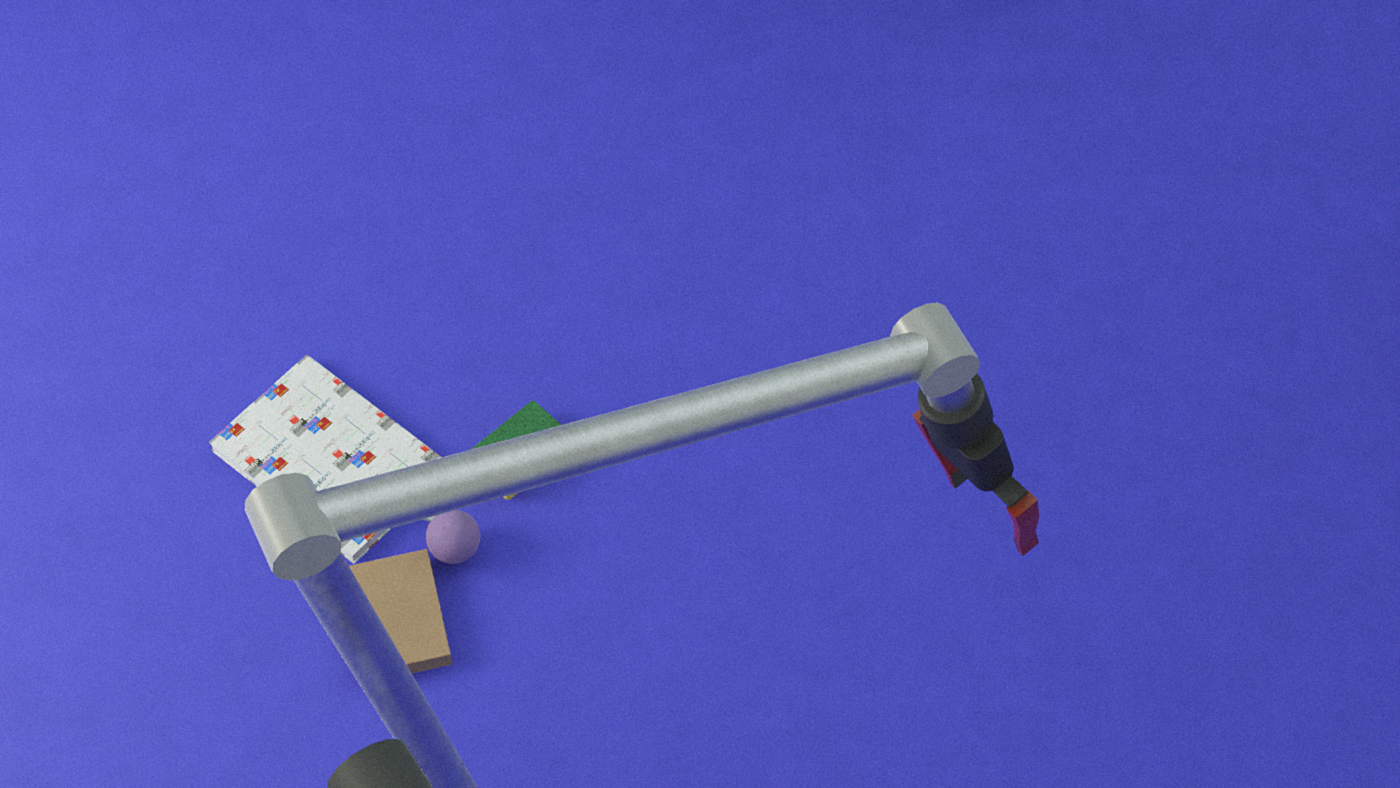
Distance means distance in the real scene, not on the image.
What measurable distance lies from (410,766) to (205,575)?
81.5 centimetres

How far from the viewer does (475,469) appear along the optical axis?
1.958 m

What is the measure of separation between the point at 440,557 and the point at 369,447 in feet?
0.549

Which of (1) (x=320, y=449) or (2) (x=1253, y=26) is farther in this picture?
(2) (x=1253, y=26)

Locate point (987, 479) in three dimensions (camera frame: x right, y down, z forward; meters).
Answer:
(0.246, 0.073, 2.277)

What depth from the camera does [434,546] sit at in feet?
9.076

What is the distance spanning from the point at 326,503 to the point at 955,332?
0.551 meters

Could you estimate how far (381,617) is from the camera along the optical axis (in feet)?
8.995

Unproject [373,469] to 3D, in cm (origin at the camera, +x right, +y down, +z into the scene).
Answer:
(-34.9, 8.1, 284.6)

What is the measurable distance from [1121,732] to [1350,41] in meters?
0.966

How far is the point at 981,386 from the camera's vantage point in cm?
222.5

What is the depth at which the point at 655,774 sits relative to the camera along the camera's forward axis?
2.667 m

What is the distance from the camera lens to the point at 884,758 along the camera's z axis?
267.2 centimetres

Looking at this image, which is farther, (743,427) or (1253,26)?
(1253,26)

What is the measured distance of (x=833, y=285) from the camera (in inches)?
117.62

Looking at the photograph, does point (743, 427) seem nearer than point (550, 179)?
Yes

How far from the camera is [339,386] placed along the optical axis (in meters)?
2.904

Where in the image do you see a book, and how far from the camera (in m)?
[318,437], 2.869 m
